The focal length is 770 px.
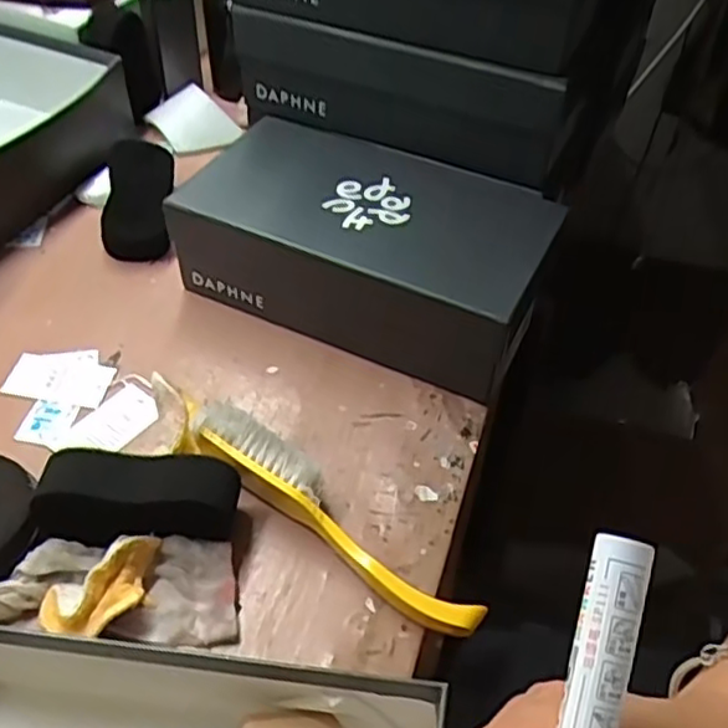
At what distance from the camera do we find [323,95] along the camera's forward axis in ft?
2.142

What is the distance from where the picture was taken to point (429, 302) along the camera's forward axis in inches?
21.76

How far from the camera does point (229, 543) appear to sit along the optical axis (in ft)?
1.637

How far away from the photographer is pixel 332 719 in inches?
15.64

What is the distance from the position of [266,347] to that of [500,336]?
200 mm

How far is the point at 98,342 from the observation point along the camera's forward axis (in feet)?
2.076

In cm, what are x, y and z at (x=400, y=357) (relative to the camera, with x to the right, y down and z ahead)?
(2.9, -0.5, 61.0)

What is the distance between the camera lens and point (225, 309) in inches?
25.96

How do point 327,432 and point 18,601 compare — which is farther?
point 327,432

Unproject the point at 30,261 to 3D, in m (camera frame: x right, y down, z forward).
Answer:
(-0.302, -0.093, 0.694)

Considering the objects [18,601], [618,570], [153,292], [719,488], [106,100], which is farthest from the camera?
[719,488]

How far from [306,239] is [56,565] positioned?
0.952 ft

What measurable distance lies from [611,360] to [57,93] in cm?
92.1

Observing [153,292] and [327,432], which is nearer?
[327,432]

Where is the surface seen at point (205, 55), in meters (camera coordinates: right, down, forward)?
(-0.176, -0.343, 0.852)

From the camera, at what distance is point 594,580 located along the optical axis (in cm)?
19.9

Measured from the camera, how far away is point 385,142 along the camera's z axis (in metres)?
0.670

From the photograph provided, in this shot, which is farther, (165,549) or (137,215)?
(137,215)

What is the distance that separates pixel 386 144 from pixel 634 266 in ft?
1.868

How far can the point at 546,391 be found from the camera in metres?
1.336

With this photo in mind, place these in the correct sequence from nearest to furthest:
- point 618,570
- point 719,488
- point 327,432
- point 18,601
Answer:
point 618,570 < point 18,601 < point 327,432 < point 719,488

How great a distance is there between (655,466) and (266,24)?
0.728 m

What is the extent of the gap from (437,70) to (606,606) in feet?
1.639
